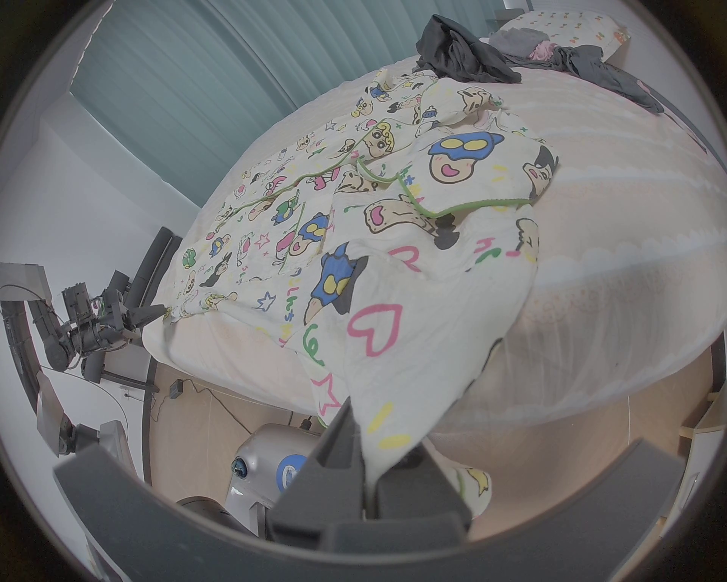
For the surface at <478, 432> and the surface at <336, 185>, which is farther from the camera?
the surface at <336, 185>

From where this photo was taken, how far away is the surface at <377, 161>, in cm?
20.1 centimeters

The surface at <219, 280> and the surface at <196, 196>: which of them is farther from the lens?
the surface at <196, 196>

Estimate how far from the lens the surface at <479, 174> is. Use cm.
10.0 centimeters

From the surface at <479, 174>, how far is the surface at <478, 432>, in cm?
15.1 centimeters

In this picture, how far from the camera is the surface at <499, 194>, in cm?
9.3 centimeters

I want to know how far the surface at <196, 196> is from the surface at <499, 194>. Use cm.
277.6 centimeters

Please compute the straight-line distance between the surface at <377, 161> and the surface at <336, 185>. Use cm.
5.9 centimeters

